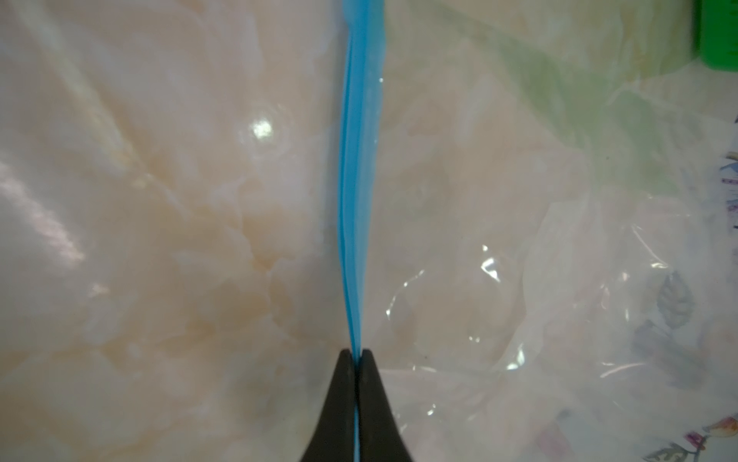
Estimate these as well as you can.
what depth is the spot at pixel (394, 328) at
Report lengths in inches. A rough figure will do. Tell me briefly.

That's 5 inches.

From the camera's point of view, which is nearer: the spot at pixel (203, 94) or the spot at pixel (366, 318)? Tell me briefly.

Should be the spot at pixel (203, 94).

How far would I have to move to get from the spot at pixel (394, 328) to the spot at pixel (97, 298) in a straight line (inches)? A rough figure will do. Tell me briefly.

Somewhere around 4 inches.

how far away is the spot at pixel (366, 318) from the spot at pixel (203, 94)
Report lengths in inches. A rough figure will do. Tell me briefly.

That's roughly 4 inches.

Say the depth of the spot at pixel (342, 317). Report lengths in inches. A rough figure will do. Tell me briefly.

Somewhere near 4 inches.

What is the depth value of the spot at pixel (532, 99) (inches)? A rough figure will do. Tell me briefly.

About 4 inches from the camera.

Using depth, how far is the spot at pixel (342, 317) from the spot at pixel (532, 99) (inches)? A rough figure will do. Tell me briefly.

Around 5 inches.

